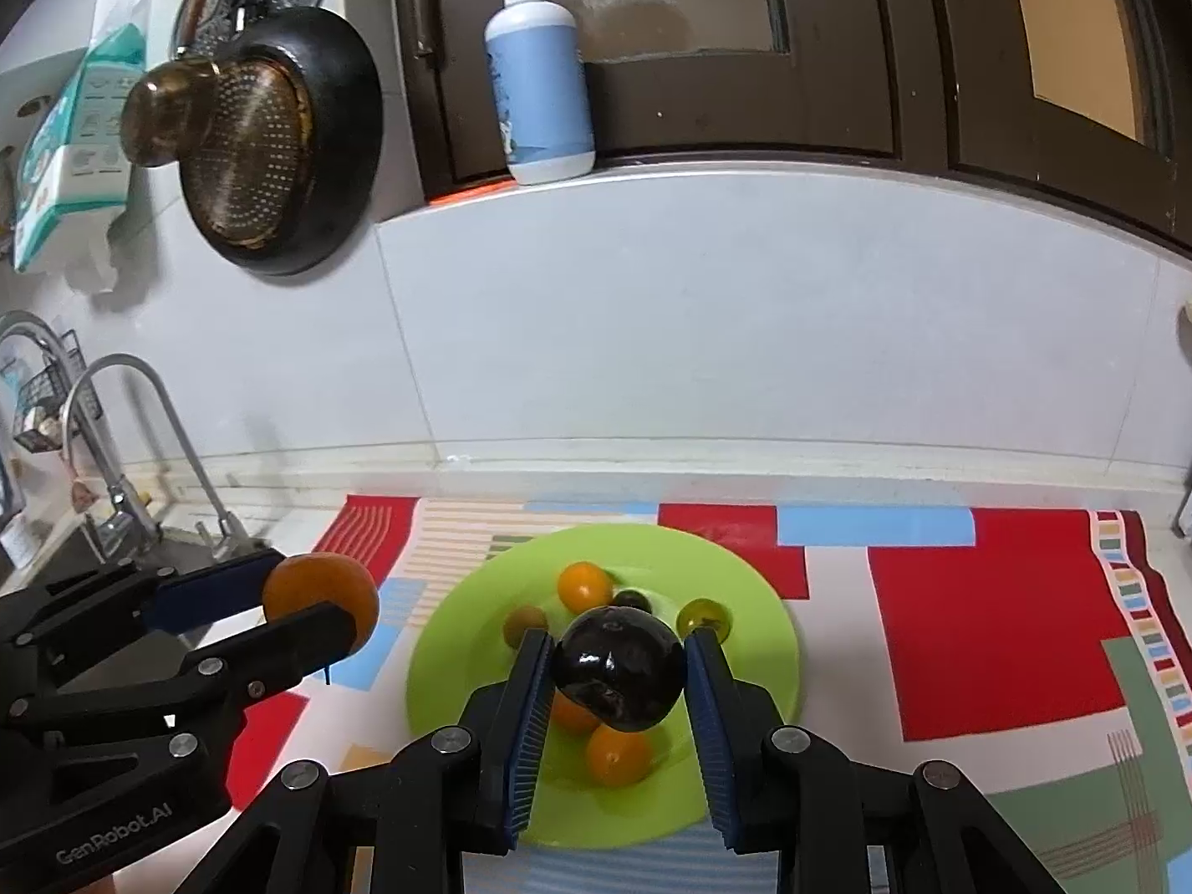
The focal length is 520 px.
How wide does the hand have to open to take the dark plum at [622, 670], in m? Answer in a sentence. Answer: To fit around the dark plum at [622, 670], the fingers should spread 0.029 m.
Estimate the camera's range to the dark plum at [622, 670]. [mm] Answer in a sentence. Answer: From where the picture was taken, the dark plum at [622, 670] is about 105 mm away.
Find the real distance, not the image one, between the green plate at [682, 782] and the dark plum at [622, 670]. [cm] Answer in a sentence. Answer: The dark plum at [622, 670] lies at a distance from the green plate at [682, 782] of about 14.3 cm.
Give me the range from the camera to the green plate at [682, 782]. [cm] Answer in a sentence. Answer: The camera is separated from the green plate at [682, 782] by 21.0 cm.
